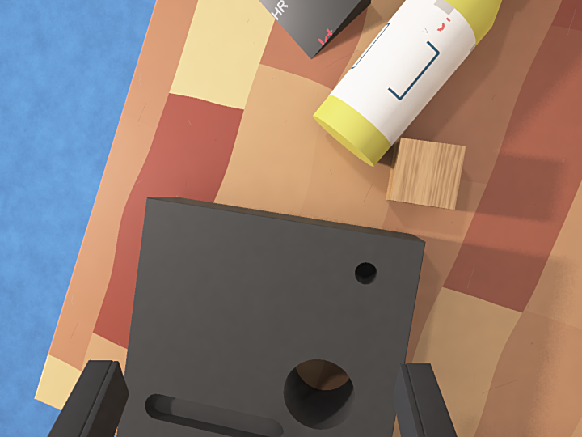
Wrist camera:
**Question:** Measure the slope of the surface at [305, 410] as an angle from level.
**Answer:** 90 degrees

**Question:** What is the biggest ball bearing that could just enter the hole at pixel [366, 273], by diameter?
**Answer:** 0.012 metres

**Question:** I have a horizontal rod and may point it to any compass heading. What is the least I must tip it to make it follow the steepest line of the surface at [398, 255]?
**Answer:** 0 degrees

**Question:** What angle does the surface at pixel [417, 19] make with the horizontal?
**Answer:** 22 degrees

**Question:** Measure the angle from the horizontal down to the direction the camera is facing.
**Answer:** 82 degrees

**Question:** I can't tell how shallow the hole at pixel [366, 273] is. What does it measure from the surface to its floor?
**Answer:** 0.022 metres

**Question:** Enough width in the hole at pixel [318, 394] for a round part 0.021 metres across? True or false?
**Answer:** true

